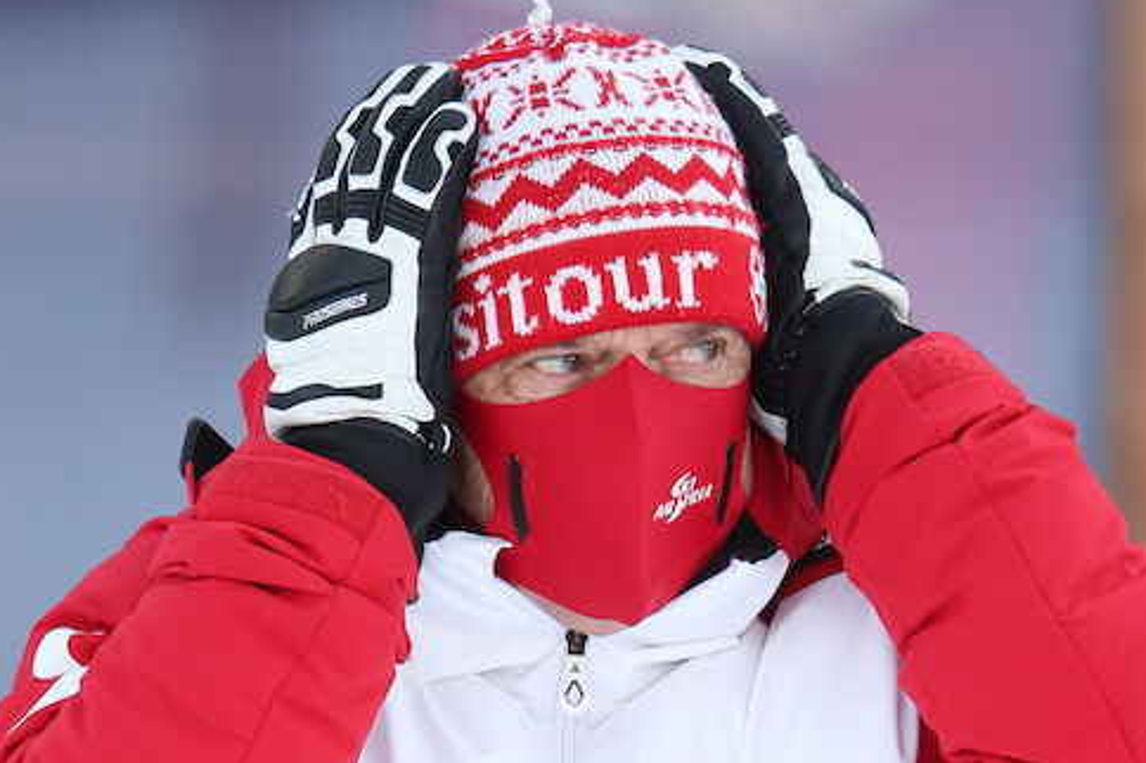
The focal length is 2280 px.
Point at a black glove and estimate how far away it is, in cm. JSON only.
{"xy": [377, 292], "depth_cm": 124.7}
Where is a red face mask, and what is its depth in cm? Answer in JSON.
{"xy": [612, 486], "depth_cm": 128.7}
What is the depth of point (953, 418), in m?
1.241
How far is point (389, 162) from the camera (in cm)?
126.5
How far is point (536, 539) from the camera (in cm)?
130.7
